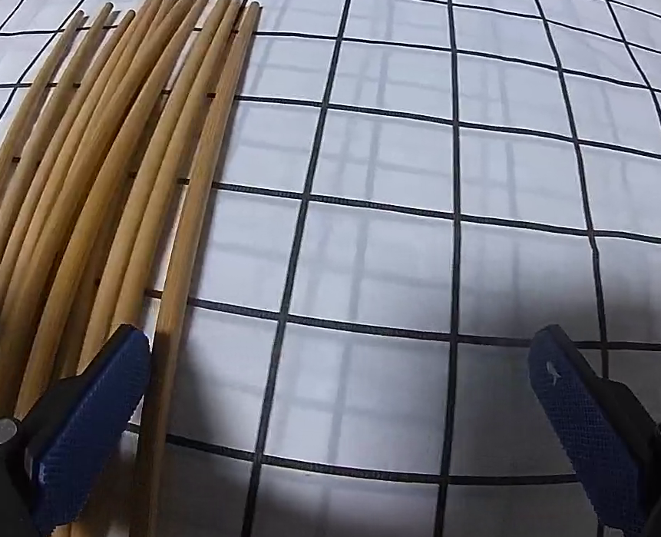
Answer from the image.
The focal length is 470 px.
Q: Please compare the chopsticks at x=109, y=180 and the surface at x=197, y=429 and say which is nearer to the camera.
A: surface at x=197, y=429
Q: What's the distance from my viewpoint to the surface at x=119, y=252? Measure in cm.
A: 13.1
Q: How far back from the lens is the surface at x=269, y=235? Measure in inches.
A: 5.5
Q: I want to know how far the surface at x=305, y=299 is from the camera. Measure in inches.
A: 5.2
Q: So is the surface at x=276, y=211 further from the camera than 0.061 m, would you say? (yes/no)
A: Yes.
